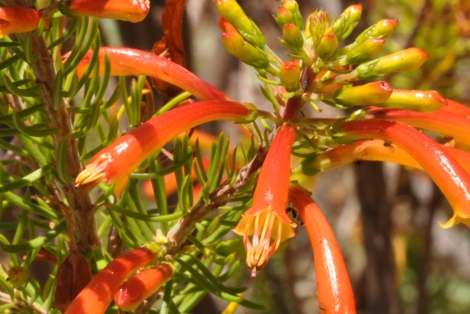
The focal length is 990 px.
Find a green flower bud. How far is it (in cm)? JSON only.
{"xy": [392, 63], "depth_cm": 14.4}
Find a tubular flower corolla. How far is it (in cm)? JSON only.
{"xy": [335, 292], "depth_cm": 13.9}
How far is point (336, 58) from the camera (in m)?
0.145
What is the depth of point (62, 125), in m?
0.144
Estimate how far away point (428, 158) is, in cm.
14.5
